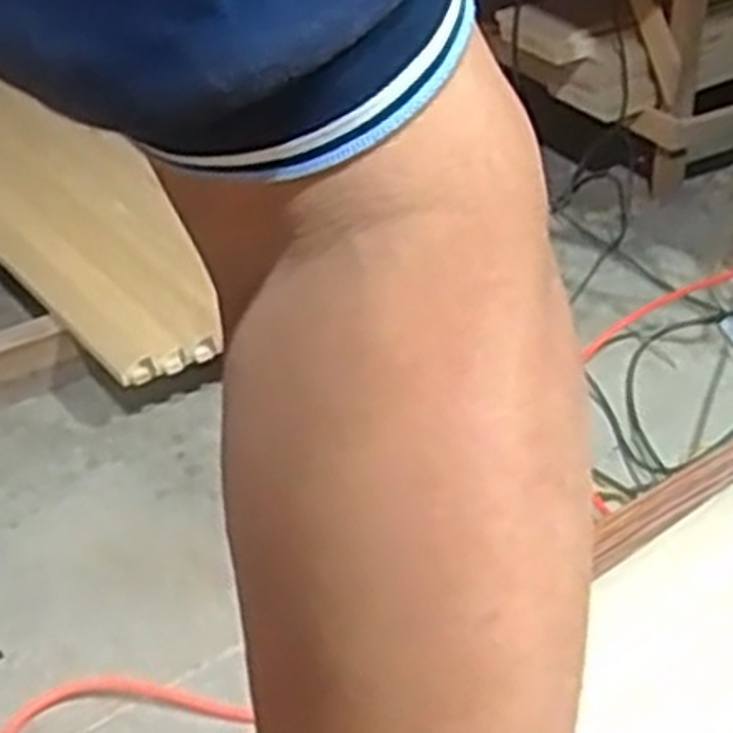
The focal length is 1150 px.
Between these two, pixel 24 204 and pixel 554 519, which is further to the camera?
pixel 24 204

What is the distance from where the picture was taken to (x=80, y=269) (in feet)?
6.565

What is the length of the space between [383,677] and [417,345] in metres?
0.068

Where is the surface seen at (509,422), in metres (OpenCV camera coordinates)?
(0.030, 0.012, 0.243)

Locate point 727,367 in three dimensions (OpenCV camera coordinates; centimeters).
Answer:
(68.3, 0.2, 213.8)

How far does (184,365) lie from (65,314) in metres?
0.232

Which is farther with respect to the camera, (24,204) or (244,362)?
(24,204)

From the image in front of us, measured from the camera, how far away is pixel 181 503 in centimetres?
178.2

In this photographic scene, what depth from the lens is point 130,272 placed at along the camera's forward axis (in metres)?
2.001

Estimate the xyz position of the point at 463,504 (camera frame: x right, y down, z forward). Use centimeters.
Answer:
(2.0, 2.8, 24.0)

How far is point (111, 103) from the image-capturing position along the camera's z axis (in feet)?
0.743

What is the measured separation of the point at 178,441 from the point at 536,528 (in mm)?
1727

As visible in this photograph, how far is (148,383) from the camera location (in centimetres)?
192.7

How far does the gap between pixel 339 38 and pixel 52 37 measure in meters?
0.053

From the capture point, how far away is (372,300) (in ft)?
0.805

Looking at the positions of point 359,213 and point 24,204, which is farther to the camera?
point 24,204

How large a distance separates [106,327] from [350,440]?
1740 millimetres

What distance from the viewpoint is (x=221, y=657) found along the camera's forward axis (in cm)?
151.4

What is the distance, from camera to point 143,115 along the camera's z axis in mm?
229

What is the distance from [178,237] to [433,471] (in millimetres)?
1868

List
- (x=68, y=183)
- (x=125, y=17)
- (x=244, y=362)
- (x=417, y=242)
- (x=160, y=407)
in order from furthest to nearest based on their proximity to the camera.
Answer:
(x=68, y=183) → (x=160, y=407) → (x=244, y=362) → (x=417, y=242) → (x=125, y=17)

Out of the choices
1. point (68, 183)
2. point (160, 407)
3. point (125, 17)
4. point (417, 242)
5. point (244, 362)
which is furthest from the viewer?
point (68, 183)

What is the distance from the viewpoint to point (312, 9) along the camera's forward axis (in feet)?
0.719
